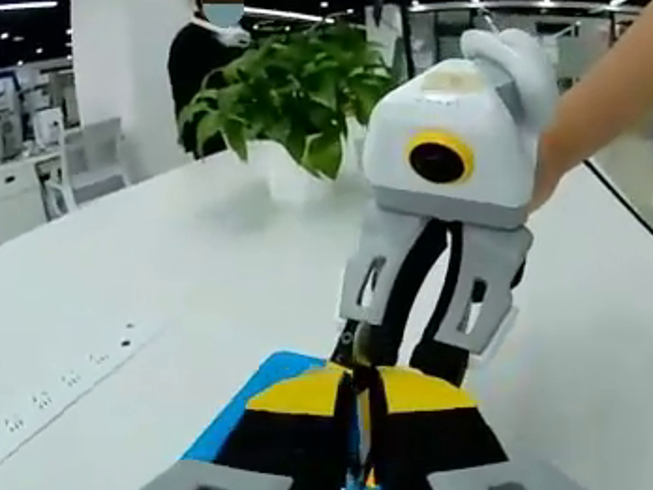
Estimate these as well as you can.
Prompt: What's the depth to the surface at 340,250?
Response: 21.3 in

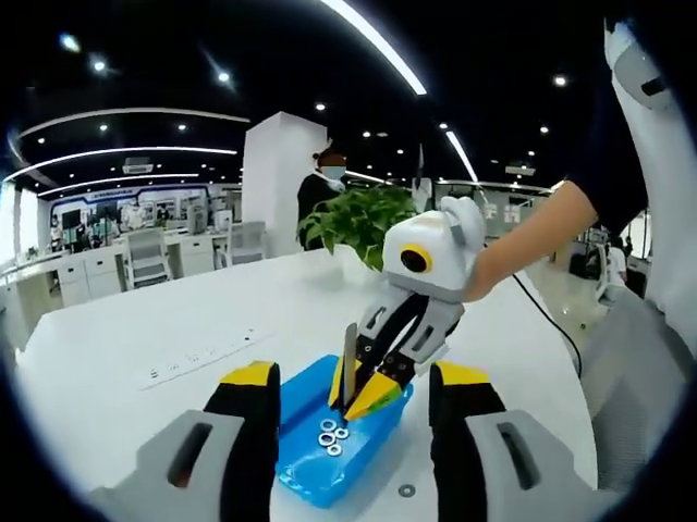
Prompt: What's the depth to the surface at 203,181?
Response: 190.3 in

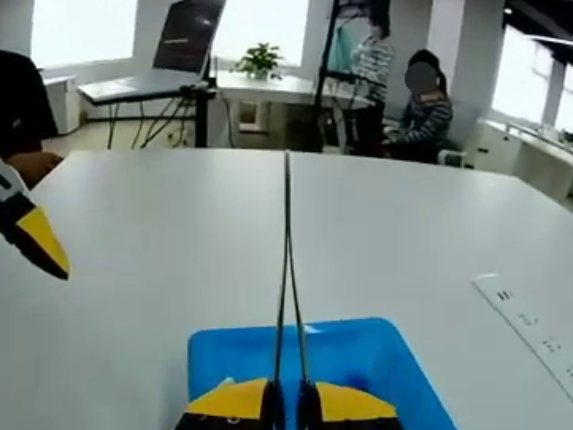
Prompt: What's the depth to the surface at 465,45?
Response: 123.4 in

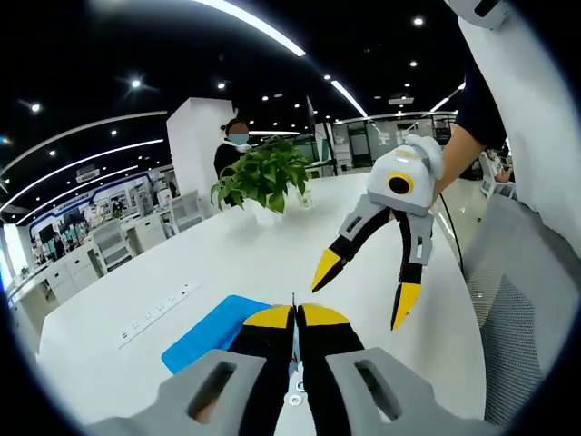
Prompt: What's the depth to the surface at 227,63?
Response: 85.3 in

